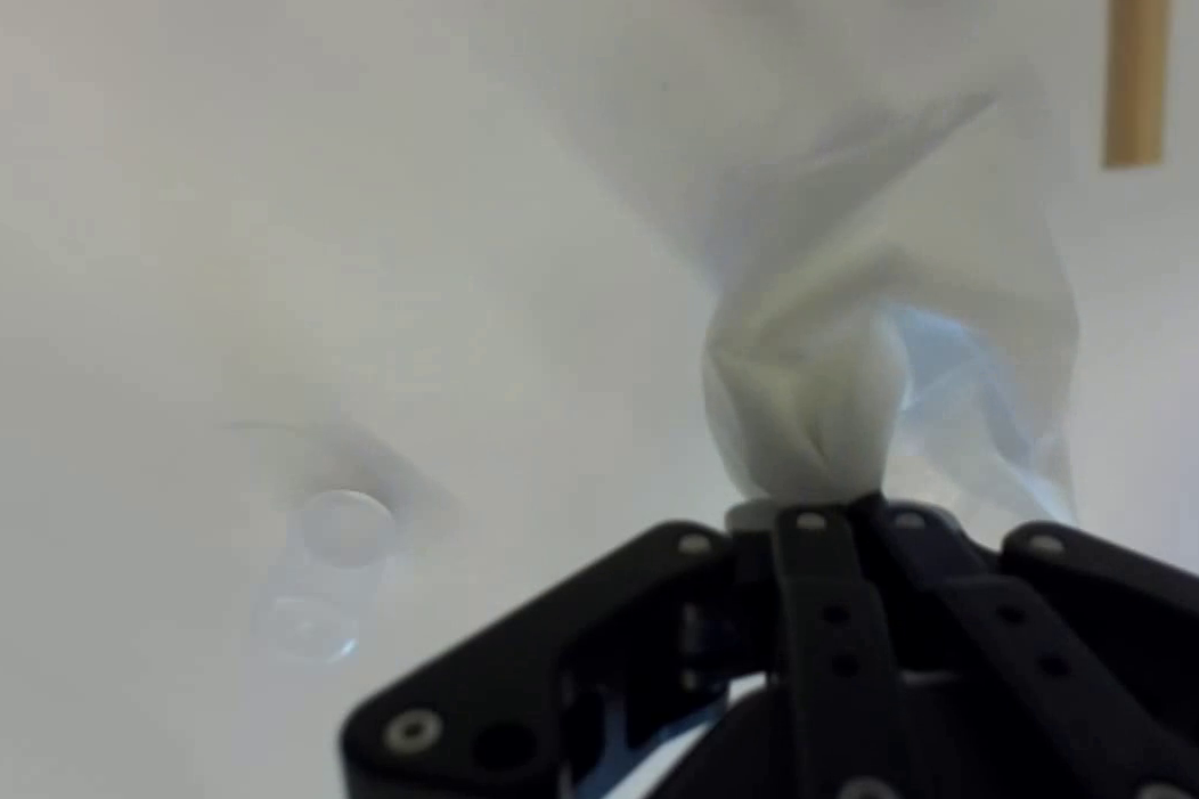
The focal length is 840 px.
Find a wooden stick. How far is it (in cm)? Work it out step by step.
Pixel: (1124, 116)
Edge pixels: (1106, 74), (1164, 76)
Size in pixels = √((1164 − 1106)² + (76 − 74)²) = 58 px
Physical size ≈ 1.2 cm
Distance from the camera = focal length × physical size ÷ size in pixels = 840 × 1.2 ÷ 58 = 17.4 cm
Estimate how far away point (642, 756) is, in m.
0.113
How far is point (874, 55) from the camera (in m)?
0.162
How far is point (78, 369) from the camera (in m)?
0.181
